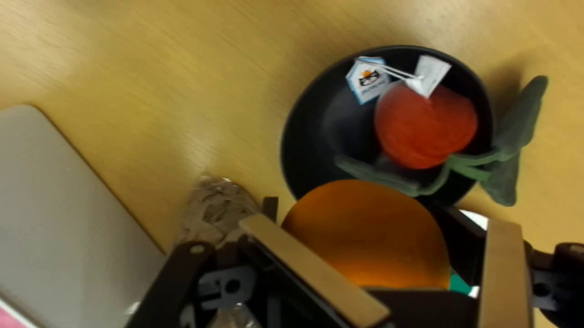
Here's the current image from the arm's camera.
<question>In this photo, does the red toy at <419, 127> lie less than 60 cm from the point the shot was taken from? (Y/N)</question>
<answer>Y.</answer>
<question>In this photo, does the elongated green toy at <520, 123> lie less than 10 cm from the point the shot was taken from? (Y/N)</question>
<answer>N.</answer>
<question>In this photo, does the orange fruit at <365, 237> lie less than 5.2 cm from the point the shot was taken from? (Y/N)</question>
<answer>N.</answer>
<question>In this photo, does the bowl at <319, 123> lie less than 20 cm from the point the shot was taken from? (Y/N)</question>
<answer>N.</answer>
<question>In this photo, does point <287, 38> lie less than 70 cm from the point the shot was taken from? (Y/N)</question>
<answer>Y.</answer>
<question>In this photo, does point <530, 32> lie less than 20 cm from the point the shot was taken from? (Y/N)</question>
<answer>N.</answer>
